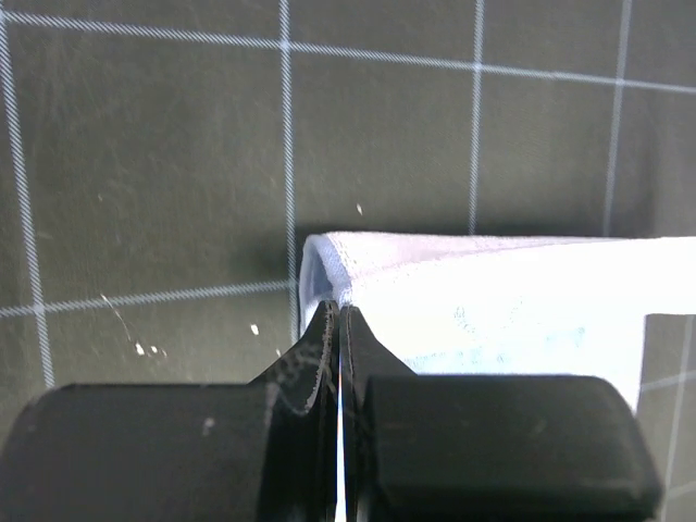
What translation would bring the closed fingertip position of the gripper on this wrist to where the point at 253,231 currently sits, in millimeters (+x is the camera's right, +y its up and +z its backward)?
(-40, 33, -47)

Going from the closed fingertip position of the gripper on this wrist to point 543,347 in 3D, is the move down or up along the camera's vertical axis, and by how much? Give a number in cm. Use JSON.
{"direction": "down", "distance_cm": 3.7}

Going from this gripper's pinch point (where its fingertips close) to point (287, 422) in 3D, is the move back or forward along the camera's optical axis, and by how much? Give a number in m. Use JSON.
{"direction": "back", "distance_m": 0.107}

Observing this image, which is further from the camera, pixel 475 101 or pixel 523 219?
pixel 523 219

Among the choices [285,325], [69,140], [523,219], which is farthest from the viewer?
[523,219]

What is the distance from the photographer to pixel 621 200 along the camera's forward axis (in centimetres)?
28.2

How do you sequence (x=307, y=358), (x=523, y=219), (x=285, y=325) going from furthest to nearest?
(x=523, y=219) > (x=285, y=325) > (x=307, y=358)

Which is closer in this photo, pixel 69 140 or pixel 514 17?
pixel 69 140

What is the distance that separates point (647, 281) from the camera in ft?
0.745

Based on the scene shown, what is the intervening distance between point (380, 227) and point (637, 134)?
196 millimetres

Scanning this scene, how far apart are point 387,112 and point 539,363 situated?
7.39 inches

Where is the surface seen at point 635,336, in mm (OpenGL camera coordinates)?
(204, -52, -301)

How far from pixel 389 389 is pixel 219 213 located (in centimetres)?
16.9

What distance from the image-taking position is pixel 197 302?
0.629ft

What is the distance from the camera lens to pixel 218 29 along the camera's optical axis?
178 millimetres

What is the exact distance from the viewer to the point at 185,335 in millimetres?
192

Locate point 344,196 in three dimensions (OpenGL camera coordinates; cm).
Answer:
(-0.2, 3.3, -21.0)

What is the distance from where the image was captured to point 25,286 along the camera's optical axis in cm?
16.6

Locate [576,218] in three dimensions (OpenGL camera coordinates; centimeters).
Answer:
(14.5, 2.9, -27.0)

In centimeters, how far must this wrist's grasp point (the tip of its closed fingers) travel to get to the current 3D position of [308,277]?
4.5

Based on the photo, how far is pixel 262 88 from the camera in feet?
0.616

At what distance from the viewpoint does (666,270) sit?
9.03 inches

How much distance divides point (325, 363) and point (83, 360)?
138mm

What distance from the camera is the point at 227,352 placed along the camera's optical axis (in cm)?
20.0

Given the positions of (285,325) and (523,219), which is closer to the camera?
(285,325)

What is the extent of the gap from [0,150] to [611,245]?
268 millimetres

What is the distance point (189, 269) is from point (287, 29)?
114 mm
